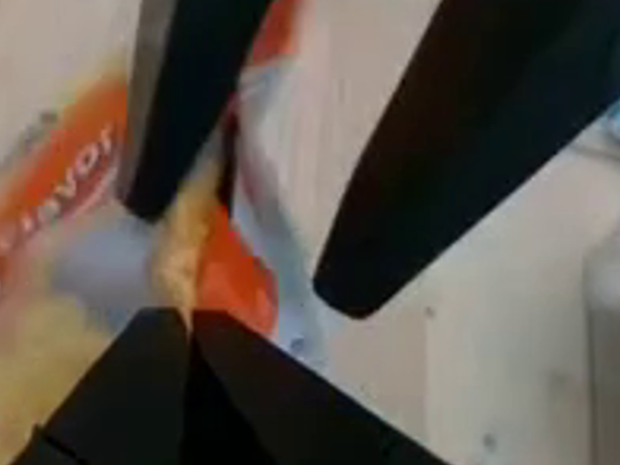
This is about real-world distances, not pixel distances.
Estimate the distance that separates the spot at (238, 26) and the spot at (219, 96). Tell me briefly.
Around 8 millimetres.
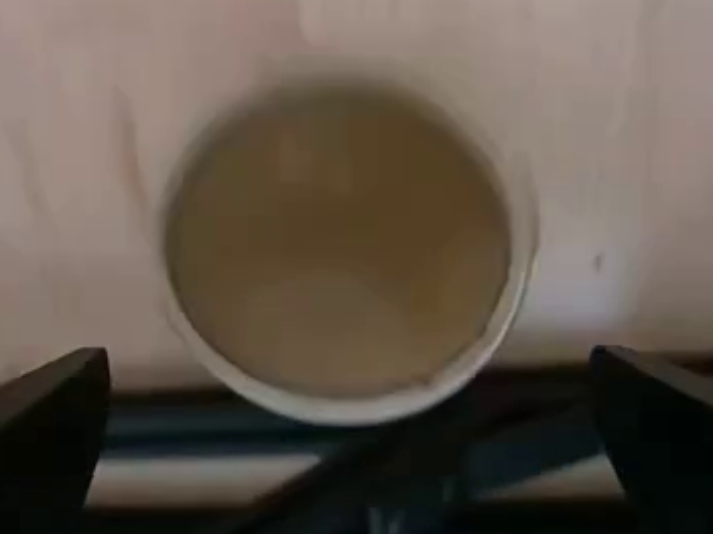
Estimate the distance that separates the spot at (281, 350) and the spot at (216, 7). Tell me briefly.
Around 127 millimetres.
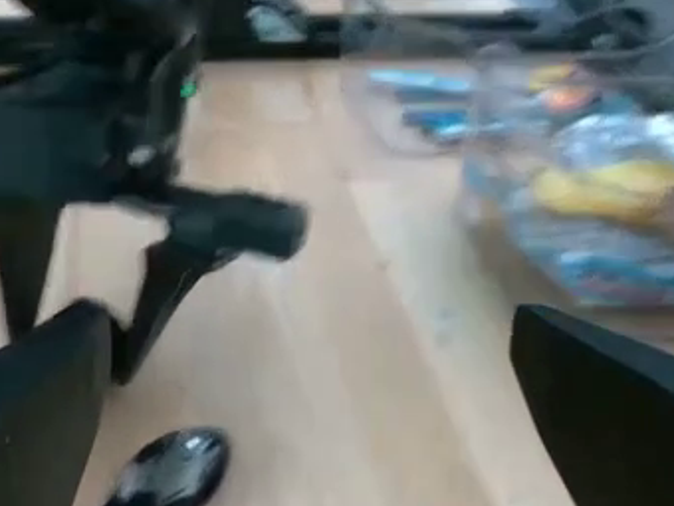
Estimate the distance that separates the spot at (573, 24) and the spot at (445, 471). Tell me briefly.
Around 535 millimetres.
